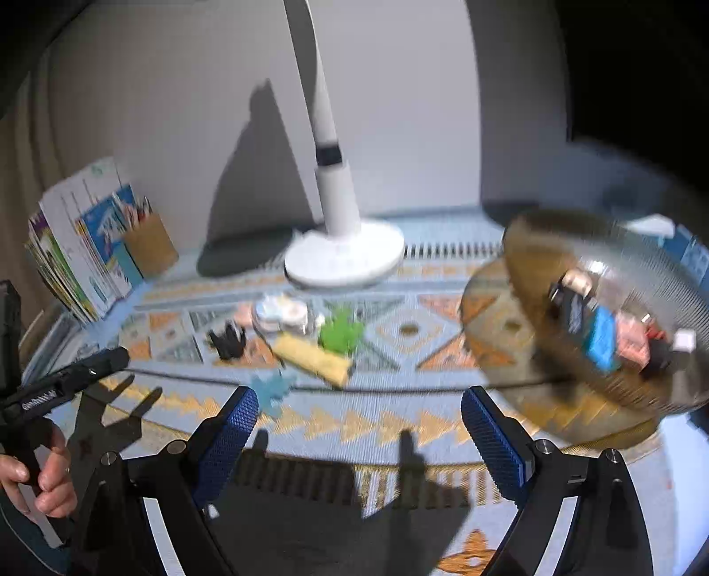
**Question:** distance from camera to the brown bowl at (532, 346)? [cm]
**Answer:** 20.3

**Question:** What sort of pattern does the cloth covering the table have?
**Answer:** It has geometric shapes such as triangles and diamonds, arranged in bands with stripes.

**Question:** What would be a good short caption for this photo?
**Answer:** Gripper facing a cluttered tabletop

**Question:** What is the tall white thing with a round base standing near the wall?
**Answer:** It looks like a desk lamp, with only its stand and base in view.

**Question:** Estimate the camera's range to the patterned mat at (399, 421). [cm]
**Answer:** 18.0

